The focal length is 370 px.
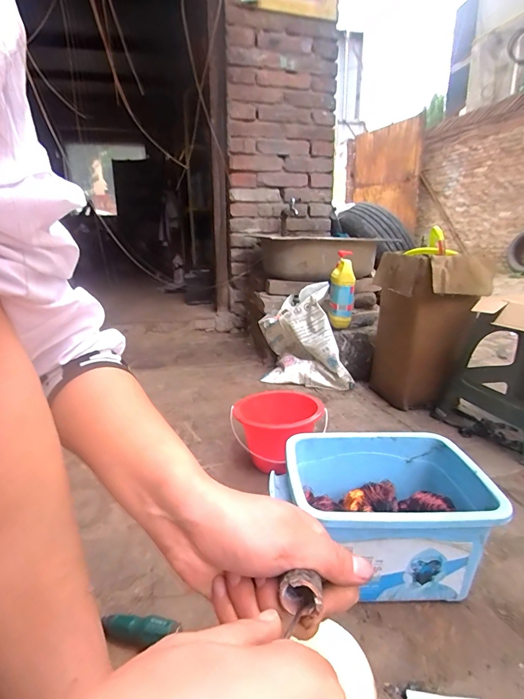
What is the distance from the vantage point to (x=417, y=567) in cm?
46.0

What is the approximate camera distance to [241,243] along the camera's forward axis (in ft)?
5.43

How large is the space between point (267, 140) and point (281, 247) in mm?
511

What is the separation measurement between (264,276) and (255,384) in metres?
0.50

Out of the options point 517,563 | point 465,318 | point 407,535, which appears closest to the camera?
point 407,535

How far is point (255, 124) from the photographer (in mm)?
1539

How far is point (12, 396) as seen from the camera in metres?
0.21

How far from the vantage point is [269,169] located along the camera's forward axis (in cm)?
160.9

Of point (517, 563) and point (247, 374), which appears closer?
point (517, 563)

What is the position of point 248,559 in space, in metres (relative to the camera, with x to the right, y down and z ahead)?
(-0.008, 0.118, 0.206)

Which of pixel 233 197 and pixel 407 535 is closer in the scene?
pixel 407 535

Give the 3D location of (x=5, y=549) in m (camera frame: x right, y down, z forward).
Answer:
(-0.150, 0.117, 0.215)

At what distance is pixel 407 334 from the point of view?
102.3cm

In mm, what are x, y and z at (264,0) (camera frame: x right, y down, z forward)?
(9, -1335, 1404)

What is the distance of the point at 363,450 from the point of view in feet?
1.98

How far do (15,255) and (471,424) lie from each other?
1024 millimetres

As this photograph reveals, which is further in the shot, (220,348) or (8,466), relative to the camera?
(220,348)

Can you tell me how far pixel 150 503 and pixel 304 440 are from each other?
0.40 meters

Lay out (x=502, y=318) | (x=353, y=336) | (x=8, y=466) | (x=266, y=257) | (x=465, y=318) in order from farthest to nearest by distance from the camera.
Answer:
(x=266, y=257), (x=353, y=336), (x=465, y=318), (x=502, y=318), (x=8, y=466)

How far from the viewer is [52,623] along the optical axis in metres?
0.24

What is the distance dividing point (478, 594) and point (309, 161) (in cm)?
159.1

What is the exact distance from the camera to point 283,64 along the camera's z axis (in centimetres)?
144.0

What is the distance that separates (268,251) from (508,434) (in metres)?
1.03
